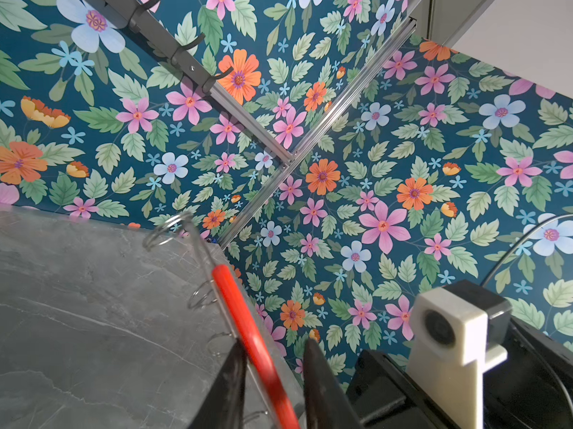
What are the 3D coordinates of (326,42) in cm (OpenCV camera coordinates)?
(10.5, -42.9, 65.0)

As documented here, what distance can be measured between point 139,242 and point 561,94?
1.073 meters

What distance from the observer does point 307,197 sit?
842 mm

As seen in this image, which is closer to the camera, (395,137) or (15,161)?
(15,161)

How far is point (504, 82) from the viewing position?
0.655 metres

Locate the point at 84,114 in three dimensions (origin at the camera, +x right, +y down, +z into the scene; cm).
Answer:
(-37.4, -17.4, 43.1)

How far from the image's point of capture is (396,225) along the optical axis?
0.701 metres

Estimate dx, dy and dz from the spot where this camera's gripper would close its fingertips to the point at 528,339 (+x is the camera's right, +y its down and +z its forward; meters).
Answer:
(0.175, 0.031, 0.082)

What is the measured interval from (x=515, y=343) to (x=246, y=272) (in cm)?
78.6

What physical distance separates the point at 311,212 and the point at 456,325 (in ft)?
2.285

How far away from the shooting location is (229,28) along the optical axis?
48.6 cm

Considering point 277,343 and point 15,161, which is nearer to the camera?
point 15,161

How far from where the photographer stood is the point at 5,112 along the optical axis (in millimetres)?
364

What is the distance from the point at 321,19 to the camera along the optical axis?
1.957 feet

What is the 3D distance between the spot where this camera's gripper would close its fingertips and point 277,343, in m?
0.773

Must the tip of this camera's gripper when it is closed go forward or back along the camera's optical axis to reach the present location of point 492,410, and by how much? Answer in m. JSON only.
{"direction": "forward", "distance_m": 0.088}

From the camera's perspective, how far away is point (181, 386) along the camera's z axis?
0.419 metres

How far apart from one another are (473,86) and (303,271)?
0.694m

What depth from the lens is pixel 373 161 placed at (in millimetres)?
765

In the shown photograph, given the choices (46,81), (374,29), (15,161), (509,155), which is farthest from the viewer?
(374,29)

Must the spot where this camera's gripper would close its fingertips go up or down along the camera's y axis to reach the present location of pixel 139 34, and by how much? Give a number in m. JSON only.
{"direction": "up", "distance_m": 0.346}

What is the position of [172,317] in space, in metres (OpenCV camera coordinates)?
(-0.247, 0.208, 0.507)

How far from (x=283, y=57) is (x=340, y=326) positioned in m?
0.705

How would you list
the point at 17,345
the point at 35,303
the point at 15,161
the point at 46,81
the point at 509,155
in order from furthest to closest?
the point at 509,155 > the point at 15,161 > the point at 46,81 > the point at 35,303 > the point at 17,345

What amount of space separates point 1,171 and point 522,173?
108.3 cm

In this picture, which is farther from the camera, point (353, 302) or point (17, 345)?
point (353, 302)

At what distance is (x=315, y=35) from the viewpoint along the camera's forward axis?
2.021 feet
